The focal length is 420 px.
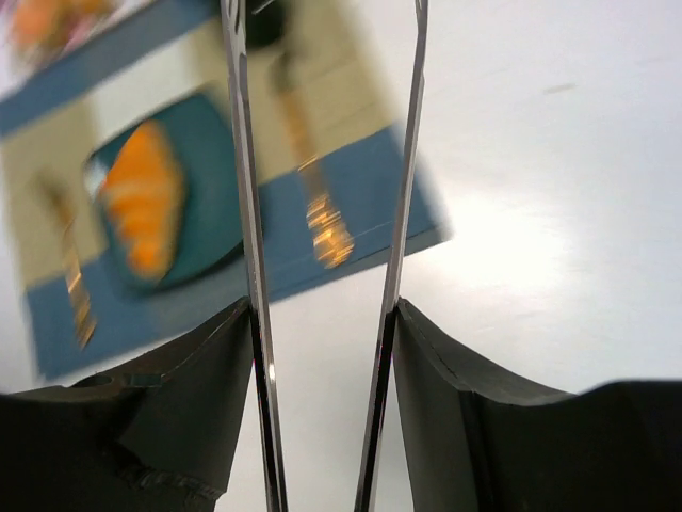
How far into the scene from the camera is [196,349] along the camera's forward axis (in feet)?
0.32

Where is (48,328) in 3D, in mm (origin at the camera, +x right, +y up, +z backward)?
(-337, -75, -475)

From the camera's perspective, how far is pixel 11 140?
1.701 feet

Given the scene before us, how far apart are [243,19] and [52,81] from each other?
263 mm

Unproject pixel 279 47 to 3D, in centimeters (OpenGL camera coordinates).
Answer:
(-6.3, 22.1, -42.6)

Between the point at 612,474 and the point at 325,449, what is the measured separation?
375 mm

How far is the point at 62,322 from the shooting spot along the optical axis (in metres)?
0.47

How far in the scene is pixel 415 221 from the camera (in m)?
0.37

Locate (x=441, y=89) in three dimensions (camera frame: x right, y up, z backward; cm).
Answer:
(9.2, 15.8, -37.9)

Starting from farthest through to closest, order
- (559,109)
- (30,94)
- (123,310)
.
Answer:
(30,94) → (123,310) → (559,109)

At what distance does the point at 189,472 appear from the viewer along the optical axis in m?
0.09

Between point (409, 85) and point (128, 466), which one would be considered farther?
point (409, 85)

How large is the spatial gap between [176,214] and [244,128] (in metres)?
0.11

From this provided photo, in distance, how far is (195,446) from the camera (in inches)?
3.52

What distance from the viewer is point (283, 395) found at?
1.284ft

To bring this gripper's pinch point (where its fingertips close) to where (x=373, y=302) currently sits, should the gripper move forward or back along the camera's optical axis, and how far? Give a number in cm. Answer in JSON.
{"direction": "forward", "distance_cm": 22.8}

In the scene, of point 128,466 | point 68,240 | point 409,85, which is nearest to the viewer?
point 128,466

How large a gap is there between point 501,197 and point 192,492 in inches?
13.13

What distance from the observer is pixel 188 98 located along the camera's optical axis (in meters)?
0.44

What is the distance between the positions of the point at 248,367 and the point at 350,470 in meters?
0.28

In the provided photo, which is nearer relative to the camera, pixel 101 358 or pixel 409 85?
pixel 409 85

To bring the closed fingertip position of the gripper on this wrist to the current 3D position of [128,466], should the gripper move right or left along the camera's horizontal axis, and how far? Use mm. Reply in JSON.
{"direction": "left", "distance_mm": 26}

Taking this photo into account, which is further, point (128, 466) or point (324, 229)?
point (324, 229)

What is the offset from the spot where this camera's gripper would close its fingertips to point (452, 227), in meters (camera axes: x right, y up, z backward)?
(0.103, 0.047, -0.215)

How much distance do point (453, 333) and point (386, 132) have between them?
0.19 metres

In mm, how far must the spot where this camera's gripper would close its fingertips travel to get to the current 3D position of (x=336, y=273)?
239

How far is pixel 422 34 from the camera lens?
389mm
